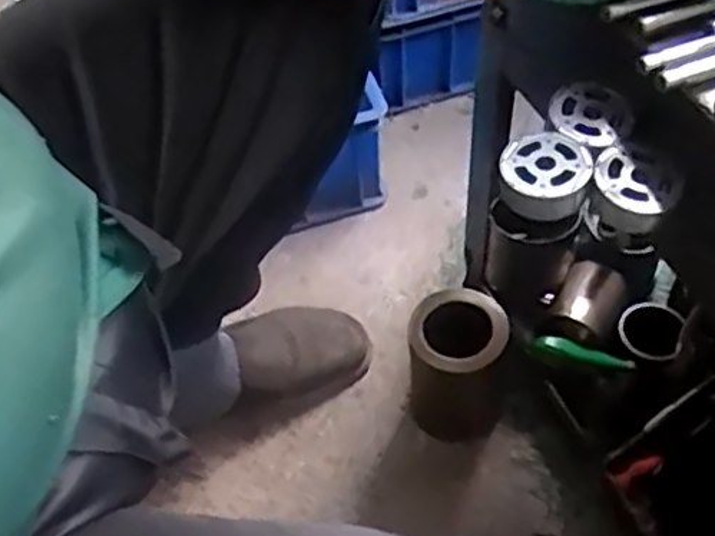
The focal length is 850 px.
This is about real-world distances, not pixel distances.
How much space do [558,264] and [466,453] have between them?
210mm

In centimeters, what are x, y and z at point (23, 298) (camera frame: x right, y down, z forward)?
(-12.8, 1.2, 33.0)

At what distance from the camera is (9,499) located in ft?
1.048

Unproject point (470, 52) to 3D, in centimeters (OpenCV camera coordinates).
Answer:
(14.3, -27.2, 107.3)

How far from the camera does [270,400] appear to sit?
2.768 feet

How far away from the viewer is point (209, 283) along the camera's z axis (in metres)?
0.742

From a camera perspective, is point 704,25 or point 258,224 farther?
point 258,224

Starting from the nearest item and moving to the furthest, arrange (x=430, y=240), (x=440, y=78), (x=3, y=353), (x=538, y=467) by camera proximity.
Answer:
(x=3, y=353), (x=538, y=467), (x=430, y=240), (x=440, y=78)

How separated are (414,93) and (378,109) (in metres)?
0.207

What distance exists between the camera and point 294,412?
844 mm

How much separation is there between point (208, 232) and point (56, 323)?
21.3 centimetres

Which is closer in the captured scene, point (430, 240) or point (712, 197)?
point (712, 197)

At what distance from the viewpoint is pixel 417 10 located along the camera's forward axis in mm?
1006

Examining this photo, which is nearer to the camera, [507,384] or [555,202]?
[555,202]

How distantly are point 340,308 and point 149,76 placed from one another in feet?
1.484

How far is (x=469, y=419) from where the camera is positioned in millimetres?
827

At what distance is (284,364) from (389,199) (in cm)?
28.5

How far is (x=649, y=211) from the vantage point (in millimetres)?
487

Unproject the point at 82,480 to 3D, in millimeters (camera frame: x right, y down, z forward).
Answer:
(-123, 95, 385)

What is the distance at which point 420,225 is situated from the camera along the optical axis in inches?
39.47

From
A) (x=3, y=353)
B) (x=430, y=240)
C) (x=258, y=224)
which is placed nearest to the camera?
(x=3, y=353)

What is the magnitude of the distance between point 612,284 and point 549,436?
16.6cm

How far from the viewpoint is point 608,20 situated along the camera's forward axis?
1.652 feet
